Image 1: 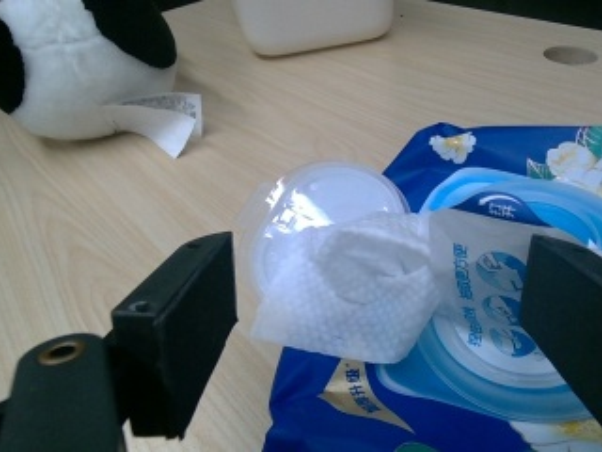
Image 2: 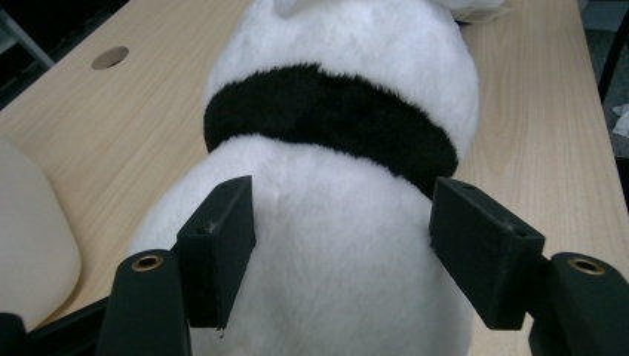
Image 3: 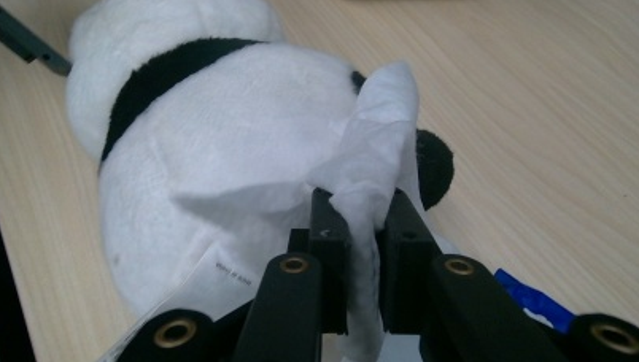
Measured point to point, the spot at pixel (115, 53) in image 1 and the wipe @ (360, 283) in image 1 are 0.28 meters apart.
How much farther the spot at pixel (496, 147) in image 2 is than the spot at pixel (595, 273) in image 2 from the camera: 0.17 meters.
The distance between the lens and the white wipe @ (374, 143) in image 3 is 0.10 meters.
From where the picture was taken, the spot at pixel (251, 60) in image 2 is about 0.15 meters away.
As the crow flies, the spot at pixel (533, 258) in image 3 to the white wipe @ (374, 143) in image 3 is 0.20 meters.
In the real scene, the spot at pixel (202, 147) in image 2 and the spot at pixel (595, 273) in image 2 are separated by 0.27 meters, point to point.
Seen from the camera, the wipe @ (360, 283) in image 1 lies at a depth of 0.14 meters.
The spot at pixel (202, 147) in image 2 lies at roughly 0.28 meters from the camera.
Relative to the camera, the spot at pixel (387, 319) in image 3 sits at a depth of 0.08 meters.
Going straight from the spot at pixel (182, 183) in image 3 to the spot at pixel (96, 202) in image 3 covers 0.16 meters.
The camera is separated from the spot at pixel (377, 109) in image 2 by 0.13 meters.
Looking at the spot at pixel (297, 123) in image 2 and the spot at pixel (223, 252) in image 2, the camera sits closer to the spot at pixel (223, 252) in image 2.
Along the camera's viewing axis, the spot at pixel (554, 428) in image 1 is 0.11 meters out.
